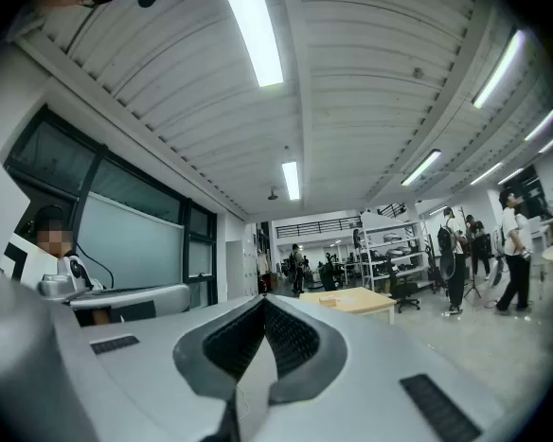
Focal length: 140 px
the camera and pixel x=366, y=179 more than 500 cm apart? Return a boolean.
false
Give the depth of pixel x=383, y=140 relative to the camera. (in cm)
177.2 cm
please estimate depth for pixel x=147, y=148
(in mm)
1232 mm
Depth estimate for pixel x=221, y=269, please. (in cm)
279.7 cm
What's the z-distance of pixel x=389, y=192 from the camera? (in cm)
354.8 cm
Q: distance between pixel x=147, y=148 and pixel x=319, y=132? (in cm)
217.3 cm
